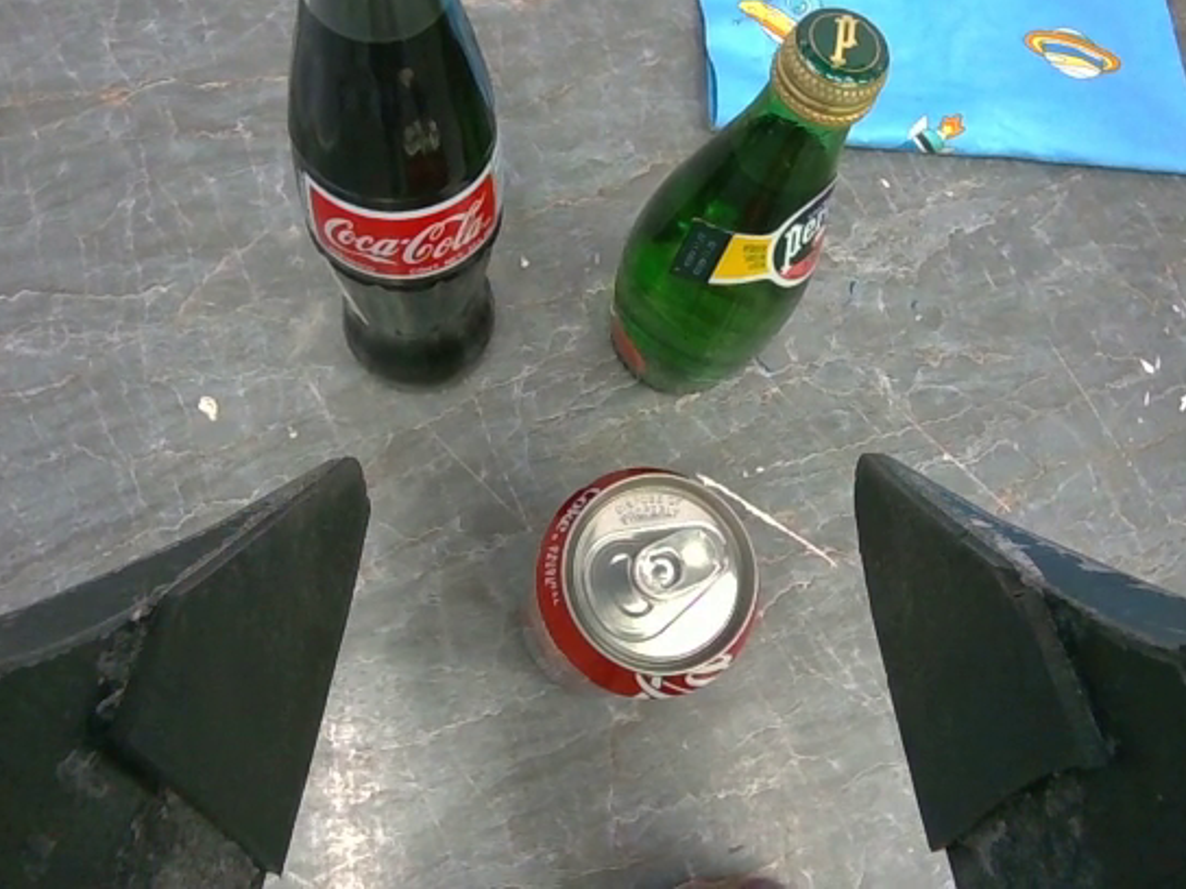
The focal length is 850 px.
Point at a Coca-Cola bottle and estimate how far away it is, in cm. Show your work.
Location: (391, 110)
Opposite edges: (288, 118), (490, 106)
Size in pixels = √((490 − 288)² + (118 − 106)²) = 202 px
True size ≈ 4.9 cm
Depth = focal length × true size / size in pixels = 850 × 4.9 / 202 = 20.6 cm
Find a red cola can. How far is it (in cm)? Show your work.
Location: (642, 606)
Opposite edges: (624, 696), (669, 471)
Size in pixels = √((669 − 624)² + (696 − 471)²) = 229 px
True size ≈ 6.1 cm
Depth = focal length × true size / size in pixels = 850 × 6.1 / 229 = 22.6 cm
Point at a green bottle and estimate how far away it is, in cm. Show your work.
Location: (724, 245)
Opposite edges: (684, 165), (822, 234)
Size in pixels = √((822 − 684)² + (234 − 165)²) = 154 px
True size ≈ 4.9 cm
Depth = focal length × true size / size in pixels = 850 × 4.9 / 154 = 27.0 cm
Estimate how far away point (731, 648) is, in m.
0.23
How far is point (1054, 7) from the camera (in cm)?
48.3
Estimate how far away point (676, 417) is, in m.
0.37
